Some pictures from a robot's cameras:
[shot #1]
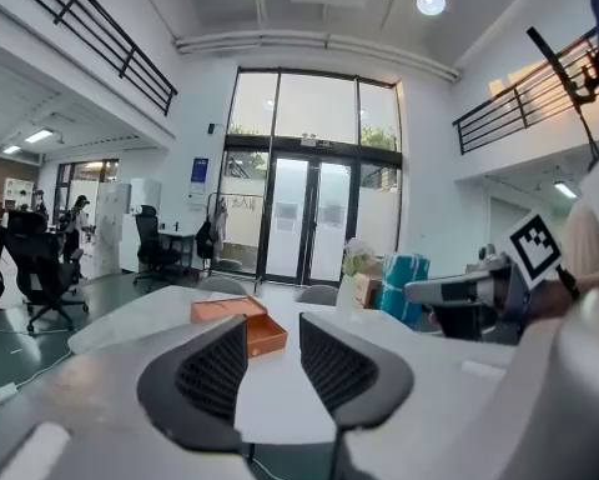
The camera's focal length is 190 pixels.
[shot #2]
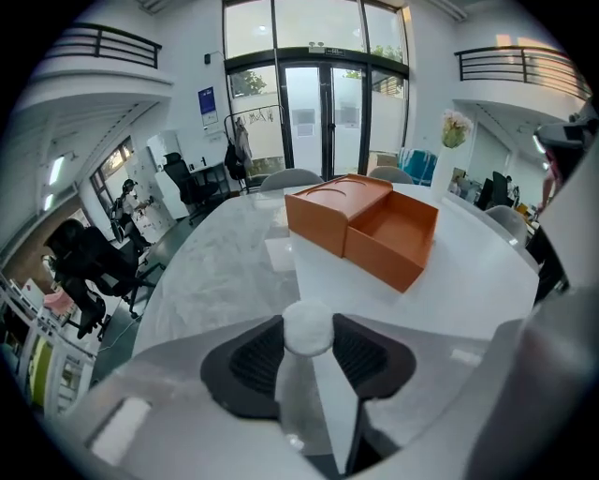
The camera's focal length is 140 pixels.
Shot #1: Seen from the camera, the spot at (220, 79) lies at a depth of 263 cm.
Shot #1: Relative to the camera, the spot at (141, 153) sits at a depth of 260 cm.
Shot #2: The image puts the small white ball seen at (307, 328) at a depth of 8 cm.
